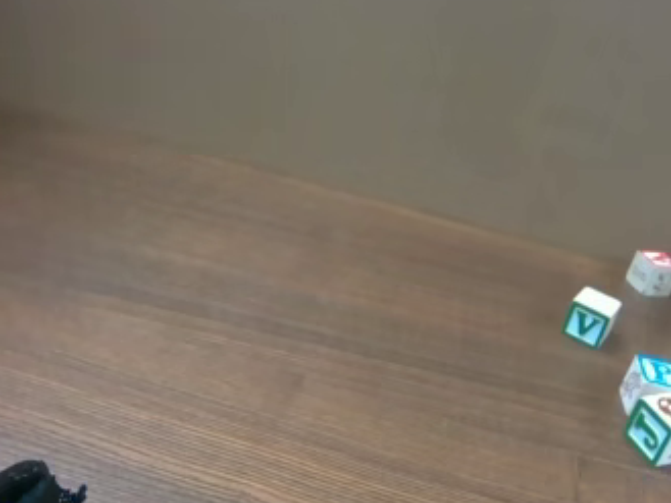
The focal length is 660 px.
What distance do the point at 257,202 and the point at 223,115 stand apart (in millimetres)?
114

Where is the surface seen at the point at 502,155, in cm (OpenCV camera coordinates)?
(15.1, -8.6, 58.9)

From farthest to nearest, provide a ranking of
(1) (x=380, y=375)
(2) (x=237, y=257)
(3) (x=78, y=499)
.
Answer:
(2) (x=237, y=257) → (1) (x=380, y=375) → (3) (x=78, y=499)

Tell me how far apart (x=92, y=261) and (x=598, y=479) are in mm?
348

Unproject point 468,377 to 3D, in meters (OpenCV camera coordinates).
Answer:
(0.084, 0.080, 0.413)

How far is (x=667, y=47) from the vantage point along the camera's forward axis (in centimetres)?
51.5

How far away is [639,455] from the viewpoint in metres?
0.372

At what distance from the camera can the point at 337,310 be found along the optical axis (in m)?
0.455

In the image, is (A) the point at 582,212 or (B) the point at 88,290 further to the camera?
(A) the point at 582,212

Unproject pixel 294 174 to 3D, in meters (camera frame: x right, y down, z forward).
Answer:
(-0.038, -0.076, 0.654)

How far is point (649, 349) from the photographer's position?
479 mm

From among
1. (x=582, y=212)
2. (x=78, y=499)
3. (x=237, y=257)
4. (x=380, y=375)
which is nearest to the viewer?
(x=78, y=499)

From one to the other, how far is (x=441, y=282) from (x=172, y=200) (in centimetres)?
23.3

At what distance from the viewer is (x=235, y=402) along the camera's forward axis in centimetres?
36.1

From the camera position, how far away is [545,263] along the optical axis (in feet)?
1.879

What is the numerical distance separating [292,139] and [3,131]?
263 millimetres

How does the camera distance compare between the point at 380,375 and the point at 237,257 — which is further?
the point at 237,257

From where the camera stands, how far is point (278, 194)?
605mm

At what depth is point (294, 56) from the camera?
23.68 inches

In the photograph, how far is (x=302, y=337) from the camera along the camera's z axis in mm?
423

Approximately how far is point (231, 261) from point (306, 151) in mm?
188

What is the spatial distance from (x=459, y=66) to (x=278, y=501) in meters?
0.401

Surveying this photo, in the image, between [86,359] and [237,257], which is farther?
[237,257]
